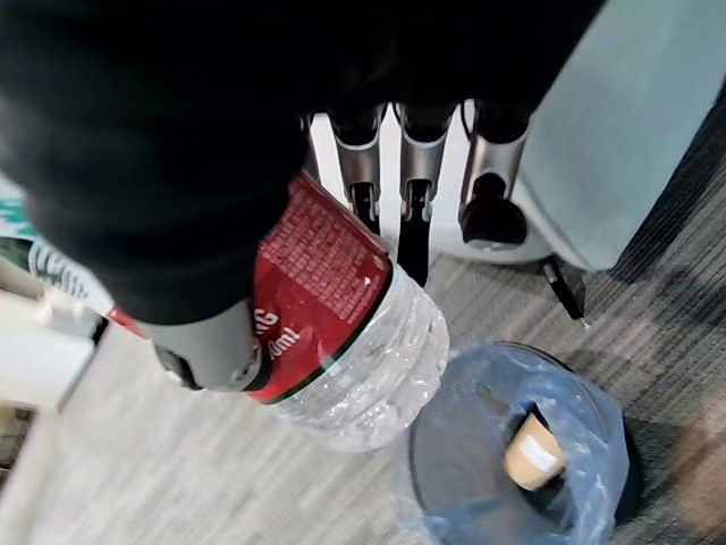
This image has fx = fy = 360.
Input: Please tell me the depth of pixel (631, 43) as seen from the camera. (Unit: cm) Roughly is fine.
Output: 29
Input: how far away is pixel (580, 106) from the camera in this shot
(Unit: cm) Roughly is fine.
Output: 28
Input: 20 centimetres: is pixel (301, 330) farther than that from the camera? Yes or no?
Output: no
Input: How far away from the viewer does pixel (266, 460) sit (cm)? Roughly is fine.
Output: 101
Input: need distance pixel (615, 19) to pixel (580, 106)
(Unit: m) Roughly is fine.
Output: 0.06
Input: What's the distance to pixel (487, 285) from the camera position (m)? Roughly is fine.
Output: 0.76
